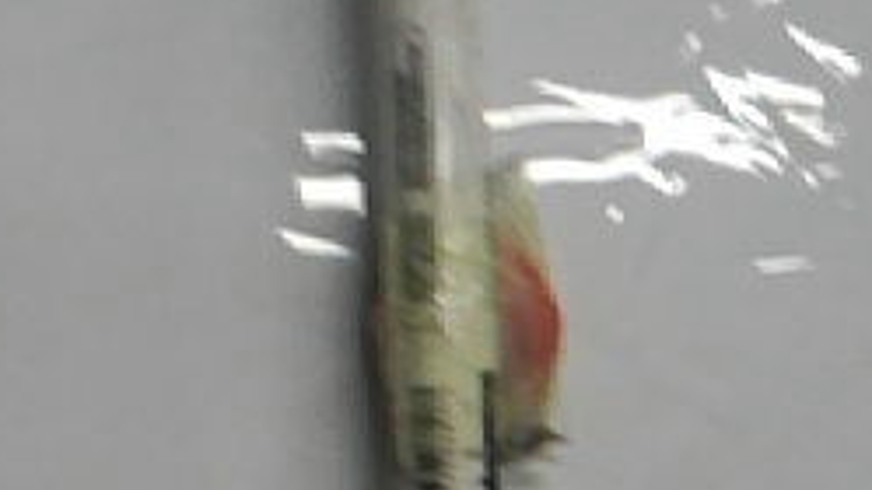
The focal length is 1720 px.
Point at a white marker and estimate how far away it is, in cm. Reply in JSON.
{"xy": [436, 323], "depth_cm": 24.7}
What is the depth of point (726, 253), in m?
0.277
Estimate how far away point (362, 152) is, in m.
0.266
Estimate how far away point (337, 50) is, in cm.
26.3
